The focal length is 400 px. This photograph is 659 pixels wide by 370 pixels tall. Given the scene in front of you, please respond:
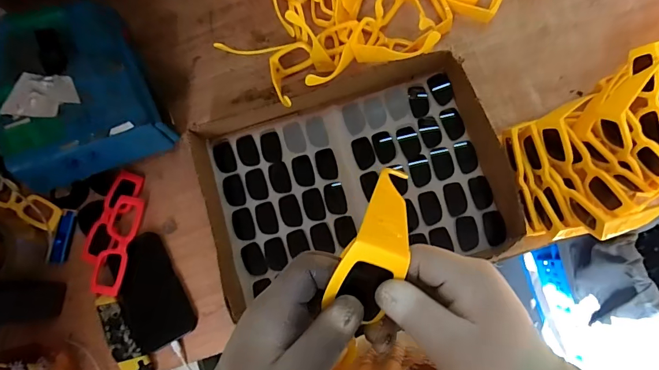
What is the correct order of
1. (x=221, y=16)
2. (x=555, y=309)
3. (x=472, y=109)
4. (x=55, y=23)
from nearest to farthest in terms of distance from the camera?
1. (x=472, y=109)
2. (x=55, y=23)
3. (x=221, y=16)
4. (x=555, y=309)

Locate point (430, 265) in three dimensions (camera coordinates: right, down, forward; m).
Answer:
(0.063, 0.050, 0.239)

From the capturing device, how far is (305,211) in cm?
60.9

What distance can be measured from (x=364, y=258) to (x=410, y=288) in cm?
3.4

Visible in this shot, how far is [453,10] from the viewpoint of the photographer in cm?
63.6

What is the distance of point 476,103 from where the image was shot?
1.840 ft

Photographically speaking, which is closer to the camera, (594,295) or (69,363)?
(69,363)

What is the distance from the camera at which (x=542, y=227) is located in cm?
52.7

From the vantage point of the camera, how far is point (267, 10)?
693 mm

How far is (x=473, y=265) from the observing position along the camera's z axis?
9.29 inches

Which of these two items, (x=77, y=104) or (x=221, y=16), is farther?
(x=221, y=16)

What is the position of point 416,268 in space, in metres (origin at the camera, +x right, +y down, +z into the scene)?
(0.055, 0.053, 0.243)

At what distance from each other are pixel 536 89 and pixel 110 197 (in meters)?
0.69

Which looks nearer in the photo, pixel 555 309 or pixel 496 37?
pixel 496 37

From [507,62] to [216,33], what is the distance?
1.595 ft

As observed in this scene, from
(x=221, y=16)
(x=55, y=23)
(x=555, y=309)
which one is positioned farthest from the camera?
(x=555, y=309)

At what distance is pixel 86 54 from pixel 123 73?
0.06 m

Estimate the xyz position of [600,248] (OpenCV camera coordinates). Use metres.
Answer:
(0.419, 0.098, 0.573)

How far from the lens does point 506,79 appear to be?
61.5cm

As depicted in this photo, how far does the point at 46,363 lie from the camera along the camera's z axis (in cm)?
56.6

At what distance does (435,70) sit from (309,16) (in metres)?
0.23

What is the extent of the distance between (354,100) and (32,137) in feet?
1.46

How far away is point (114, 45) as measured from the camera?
2.023 feet
